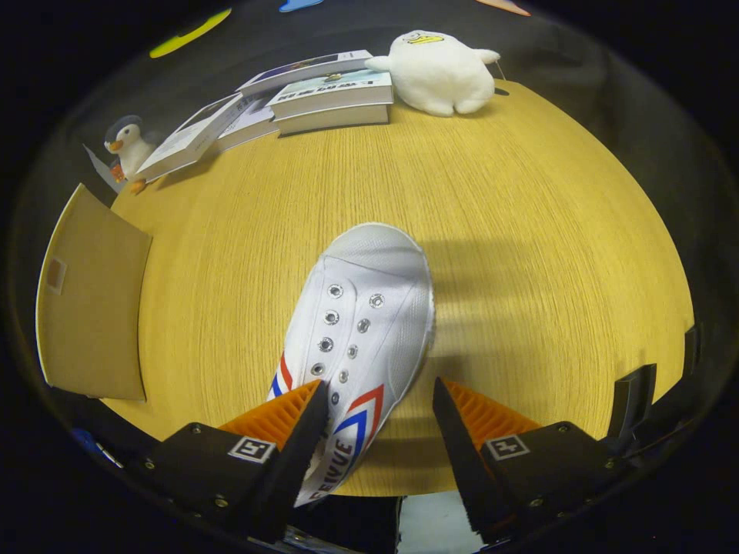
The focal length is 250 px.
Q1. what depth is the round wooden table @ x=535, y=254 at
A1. 0.193 meters

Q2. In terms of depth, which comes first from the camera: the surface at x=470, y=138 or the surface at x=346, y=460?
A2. The surface at x=346, y=460

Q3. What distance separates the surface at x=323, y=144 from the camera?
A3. 0.282 meters

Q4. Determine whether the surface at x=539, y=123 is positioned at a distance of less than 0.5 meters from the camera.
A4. Yep

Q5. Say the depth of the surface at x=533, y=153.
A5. 0.240 meters

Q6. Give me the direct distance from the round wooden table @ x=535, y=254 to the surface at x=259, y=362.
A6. 0.270 meters

